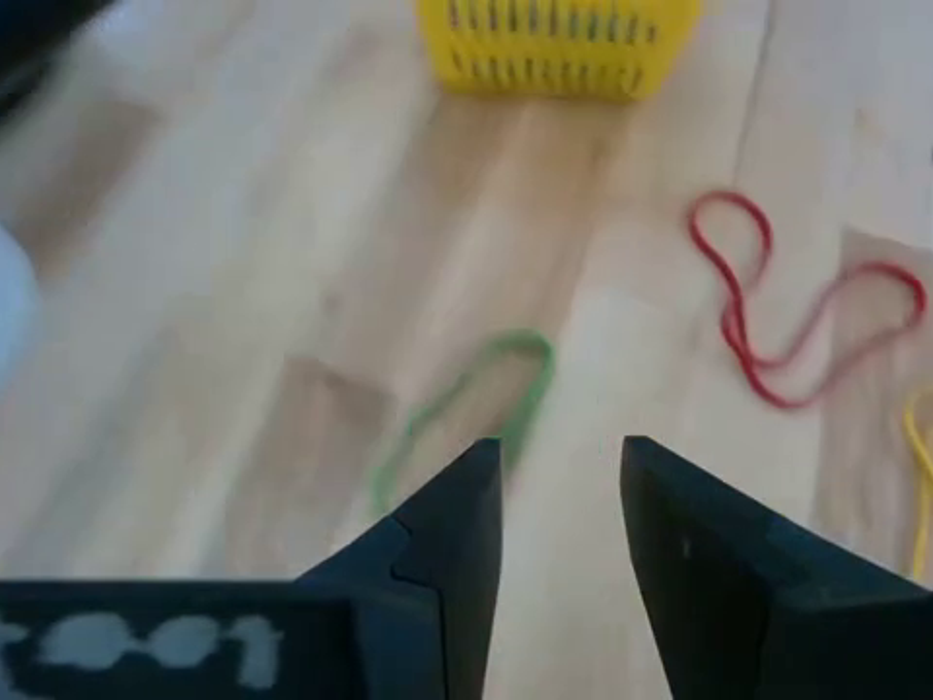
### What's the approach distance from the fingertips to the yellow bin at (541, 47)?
0.164 m more.

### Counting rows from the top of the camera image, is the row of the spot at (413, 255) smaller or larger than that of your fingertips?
The row number is smaller for the spot at (413, 255).

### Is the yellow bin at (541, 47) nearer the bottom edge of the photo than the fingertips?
No.

